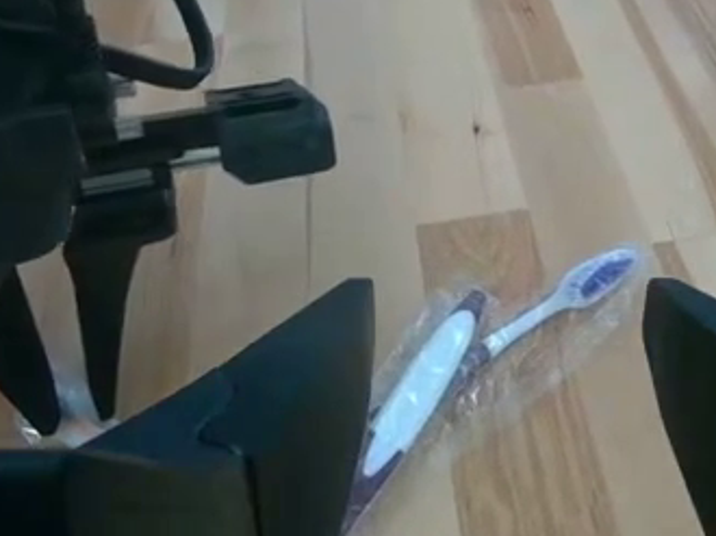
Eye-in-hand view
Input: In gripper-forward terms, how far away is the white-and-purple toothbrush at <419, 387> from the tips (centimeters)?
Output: 9.3 cm
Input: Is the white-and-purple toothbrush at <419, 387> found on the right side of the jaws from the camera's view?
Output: No
